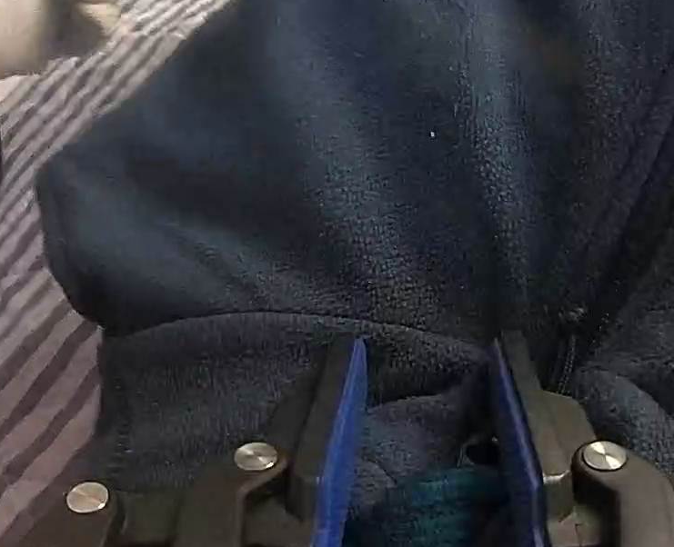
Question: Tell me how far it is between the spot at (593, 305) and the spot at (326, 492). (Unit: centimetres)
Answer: 8.1 centimetres

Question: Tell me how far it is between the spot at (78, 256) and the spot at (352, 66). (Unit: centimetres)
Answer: 9.3 centimetres

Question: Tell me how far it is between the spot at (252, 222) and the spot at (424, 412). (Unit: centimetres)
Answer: 6.3 centimetres

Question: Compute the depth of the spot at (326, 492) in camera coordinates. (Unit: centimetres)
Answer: 7.6 centimetres

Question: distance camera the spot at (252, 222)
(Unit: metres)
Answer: 0.141 metres

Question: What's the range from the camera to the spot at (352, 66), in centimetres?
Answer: 14.7 centimetres

